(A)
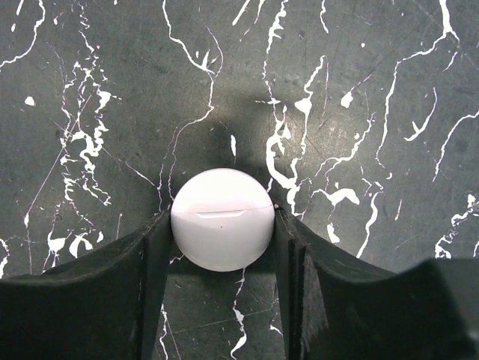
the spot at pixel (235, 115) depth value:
0.144 metres.
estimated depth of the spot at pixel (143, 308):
0.097 metres.
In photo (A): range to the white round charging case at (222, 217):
0.132 metres.
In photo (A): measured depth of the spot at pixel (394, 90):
0.142 metres.
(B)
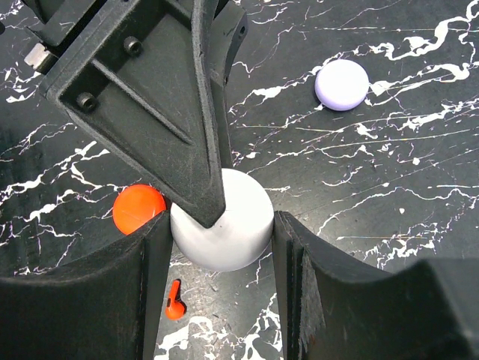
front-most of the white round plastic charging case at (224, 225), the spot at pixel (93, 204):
The white round plastic charging case at (224, 225).
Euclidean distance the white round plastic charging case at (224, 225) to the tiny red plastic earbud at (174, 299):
0.167 metres.
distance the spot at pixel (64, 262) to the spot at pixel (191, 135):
0.244 metres.
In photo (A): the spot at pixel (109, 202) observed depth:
0.152 metres.
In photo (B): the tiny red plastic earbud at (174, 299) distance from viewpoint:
0.263 metres.
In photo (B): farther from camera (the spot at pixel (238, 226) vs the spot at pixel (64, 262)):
The spot at pixel (64, 262).
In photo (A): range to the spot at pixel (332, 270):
0.070 metres.
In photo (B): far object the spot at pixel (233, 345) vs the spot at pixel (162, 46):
The spot at pixel (233, 345).
